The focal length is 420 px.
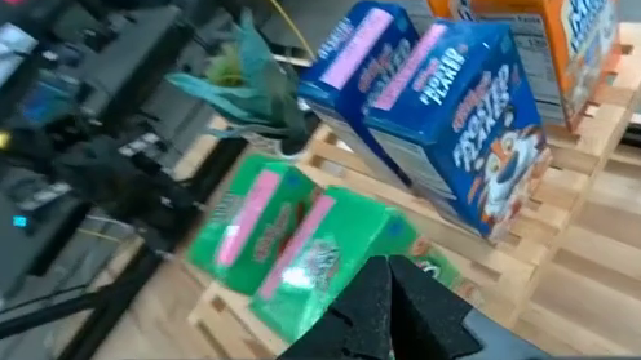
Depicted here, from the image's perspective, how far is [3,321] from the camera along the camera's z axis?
0.693 m

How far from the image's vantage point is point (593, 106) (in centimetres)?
27.2

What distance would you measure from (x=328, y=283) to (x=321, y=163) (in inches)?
9.84

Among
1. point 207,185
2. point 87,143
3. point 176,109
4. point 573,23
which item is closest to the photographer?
point 573,23

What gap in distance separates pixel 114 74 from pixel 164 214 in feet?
1.735

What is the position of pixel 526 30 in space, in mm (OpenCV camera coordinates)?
(109, -79, 217)

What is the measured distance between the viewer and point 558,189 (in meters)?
0.259

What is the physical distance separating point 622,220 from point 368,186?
0.248 m

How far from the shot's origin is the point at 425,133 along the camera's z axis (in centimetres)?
18.6

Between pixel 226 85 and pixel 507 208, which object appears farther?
pixel 226 85

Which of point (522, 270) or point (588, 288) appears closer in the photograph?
point (522, 270)

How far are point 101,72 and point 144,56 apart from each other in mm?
174

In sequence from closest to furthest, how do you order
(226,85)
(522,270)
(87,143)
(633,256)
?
(522,270)
(633,256)
(87,143)
(226,85)

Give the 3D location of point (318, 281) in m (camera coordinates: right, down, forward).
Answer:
(-0.001, 0.043, 0.173)

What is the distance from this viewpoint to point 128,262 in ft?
2.731

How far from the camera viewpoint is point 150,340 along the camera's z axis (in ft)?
2.298

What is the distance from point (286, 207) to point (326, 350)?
0.170 m

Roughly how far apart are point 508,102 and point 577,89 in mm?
73

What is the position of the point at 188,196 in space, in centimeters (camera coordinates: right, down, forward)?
(-24.8, 3.3, 81.0)

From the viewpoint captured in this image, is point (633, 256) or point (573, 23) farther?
point (633, 256)

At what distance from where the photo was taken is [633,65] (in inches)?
10.64

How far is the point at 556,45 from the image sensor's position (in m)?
0.216

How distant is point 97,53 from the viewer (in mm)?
1276
